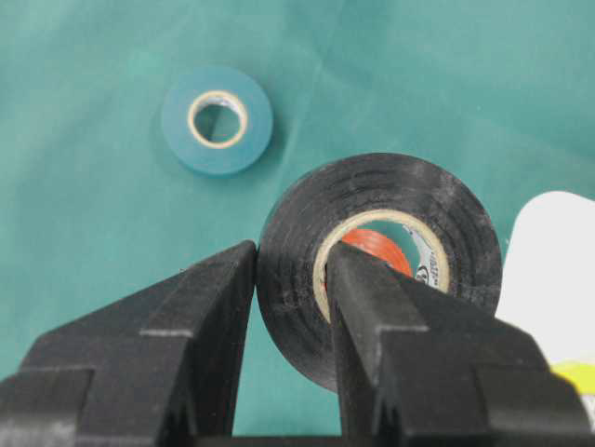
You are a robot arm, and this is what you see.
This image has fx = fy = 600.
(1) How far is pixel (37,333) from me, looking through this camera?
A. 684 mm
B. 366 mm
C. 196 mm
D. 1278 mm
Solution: B
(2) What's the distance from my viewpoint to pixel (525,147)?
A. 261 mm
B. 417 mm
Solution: B
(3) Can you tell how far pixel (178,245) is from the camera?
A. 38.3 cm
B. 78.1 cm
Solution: A
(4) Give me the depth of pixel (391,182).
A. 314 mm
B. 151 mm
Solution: B
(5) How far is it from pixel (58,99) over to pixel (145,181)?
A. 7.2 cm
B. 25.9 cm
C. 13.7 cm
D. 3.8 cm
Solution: A
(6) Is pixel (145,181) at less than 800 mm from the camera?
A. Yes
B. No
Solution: A
